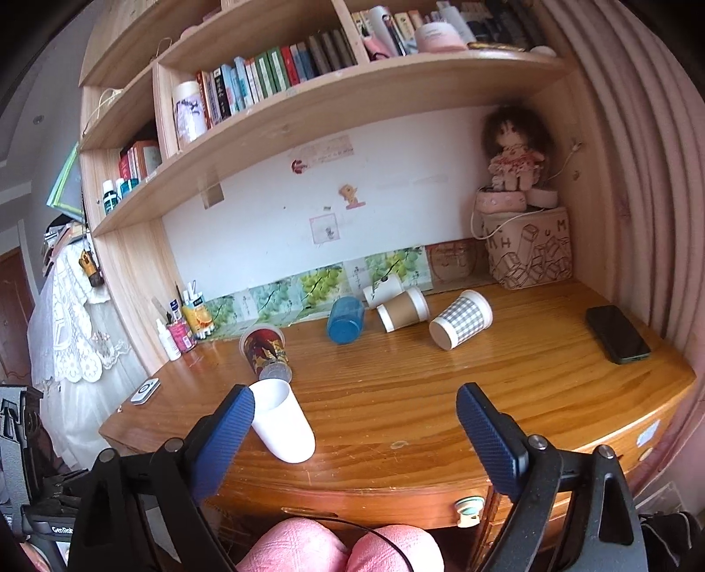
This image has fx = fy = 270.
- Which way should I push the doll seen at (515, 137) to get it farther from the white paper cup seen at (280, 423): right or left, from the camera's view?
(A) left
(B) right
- B
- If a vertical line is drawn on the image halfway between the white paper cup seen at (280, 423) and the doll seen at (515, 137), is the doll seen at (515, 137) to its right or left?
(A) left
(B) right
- B
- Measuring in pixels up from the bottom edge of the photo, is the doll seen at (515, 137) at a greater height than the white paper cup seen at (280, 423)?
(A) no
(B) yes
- B
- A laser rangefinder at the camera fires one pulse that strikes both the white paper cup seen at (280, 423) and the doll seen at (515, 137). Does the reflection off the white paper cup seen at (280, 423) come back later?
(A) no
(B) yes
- A
